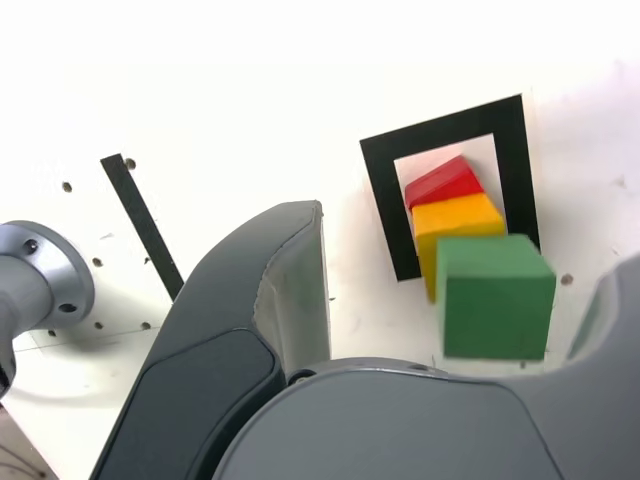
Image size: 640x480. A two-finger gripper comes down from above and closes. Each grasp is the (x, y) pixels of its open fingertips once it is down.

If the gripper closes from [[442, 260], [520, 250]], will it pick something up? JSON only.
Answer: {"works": false, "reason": "too_narrow"}

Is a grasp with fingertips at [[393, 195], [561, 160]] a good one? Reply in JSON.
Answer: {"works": false, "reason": "misses"}

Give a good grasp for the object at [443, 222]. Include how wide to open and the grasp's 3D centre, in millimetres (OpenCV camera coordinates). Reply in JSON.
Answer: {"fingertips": [[406, 285], [561, 249]], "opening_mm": 69, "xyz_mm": [76, 13, 181]}

